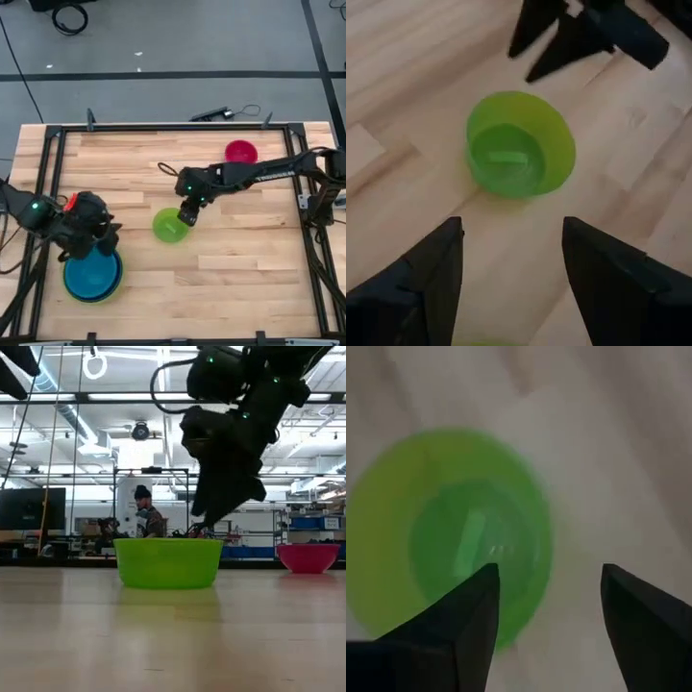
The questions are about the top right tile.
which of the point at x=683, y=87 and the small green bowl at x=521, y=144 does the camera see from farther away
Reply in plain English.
The point at x=683, y=87 is further away.

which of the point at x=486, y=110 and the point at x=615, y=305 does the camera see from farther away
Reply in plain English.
The point at x=486, y=110 is further away.

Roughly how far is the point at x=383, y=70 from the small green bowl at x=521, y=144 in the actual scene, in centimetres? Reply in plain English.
My estimate is 18.0 centimeters.

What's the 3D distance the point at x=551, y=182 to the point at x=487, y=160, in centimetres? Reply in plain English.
Somewhere around 7.4 centimeters.

